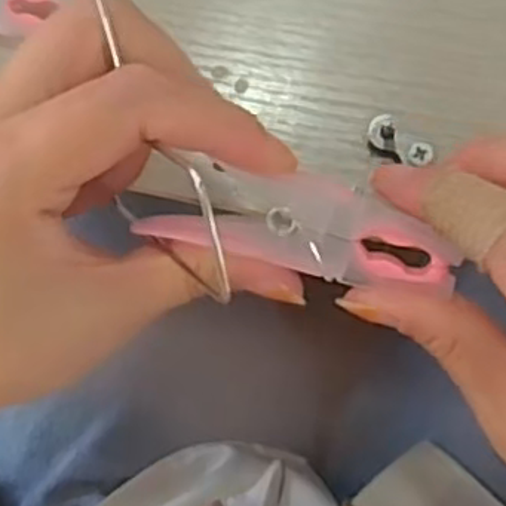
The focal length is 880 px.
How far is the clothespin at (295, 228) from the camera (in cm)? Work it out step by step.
Endpoints: (147, 218), (449, 290)
True size ≈ 7.7 cm
Apparent size = √((449 − 147)² + (290 − 218)²) = 310 px
Depth = focal length × true size / apparent size = 880 × 7.7 / 310 = 21.9 cm
